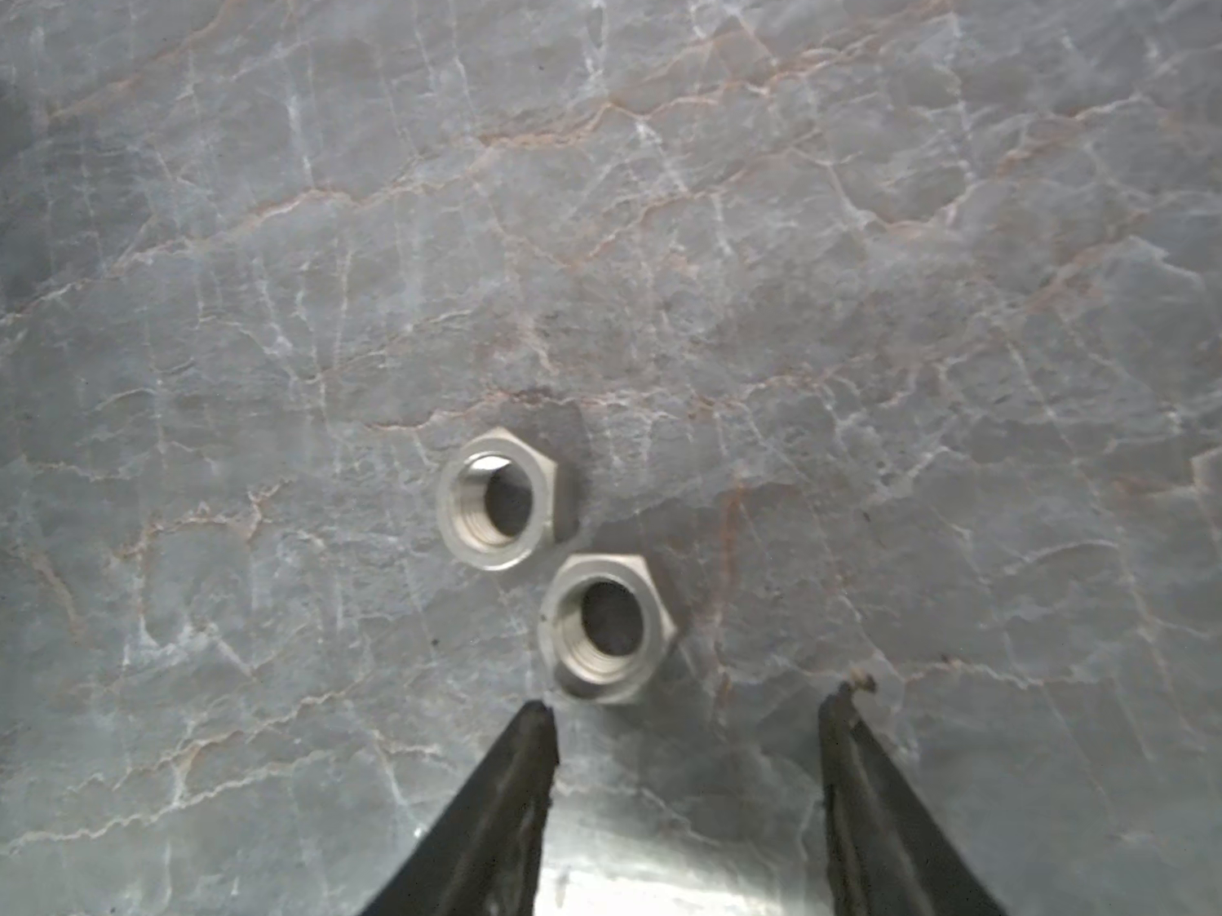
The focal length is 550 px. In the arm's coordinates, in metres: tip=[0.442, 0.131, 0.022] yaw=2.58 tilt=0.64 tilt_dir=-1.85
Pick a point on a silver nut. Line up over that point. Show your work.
Silver nut: at (607, 619)
Spot straight below the gripper: (687, 716)
Error right in the image ≈ -0.016 m
Error up in the image ≈ 0.017 m
Image right, in the arm's axes = (cos(yaw), sin(yaw)) = (cos(2.58), sin(2.58)) = (-0.846, 0.533)
Image up, in the arm's axes = (-sin(yaw), cos(yaw)) = (-0.533, -0.846)
Move = error right * image right + error up * image up = -0.016 * (-0.846, 0.533) + 0.017 * (-0.533, -0.846) = (0.004, -0.023) m
New position = tip + move = (0.442, 0.131) + (0.004, -0.023) = (0.446, 0.108) m
Distance to move = sqrt(0.004^2 + (-0.023)^2) = 0.023 m
Lined up already (within 0.02 m)? 0.023 >= 0.02, so no
